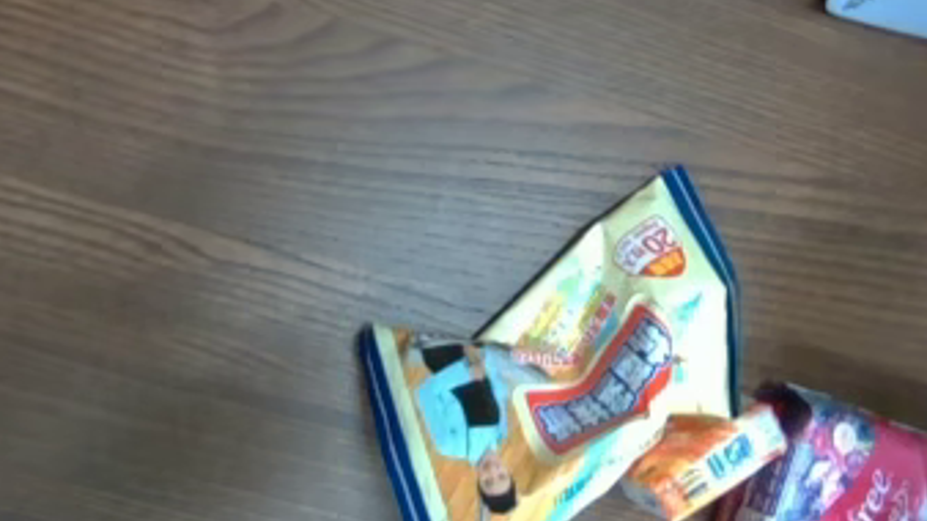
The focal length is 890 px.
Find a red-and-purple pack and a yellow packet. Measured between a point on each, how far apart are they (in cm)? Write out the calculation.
Red-and-purple pack: pixel (873, 489), depth ~ 44.0 cm
Yellow packet: pixel (525, 409), depth ~ 42.1 cm
Difference across the image ~ 18.0 cm
Depth difference = 44.0 - 42.1 = 1.9 cm
Straight-line distance = sqrt(difference across the image**2 + depth difference**2) = sqrt(18.0**2 + 1.9**2) = 18.1 cm
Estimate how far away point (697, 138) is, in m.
0.491
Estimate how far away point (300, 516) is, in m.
0.447
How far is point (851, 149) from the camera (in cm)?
50.6
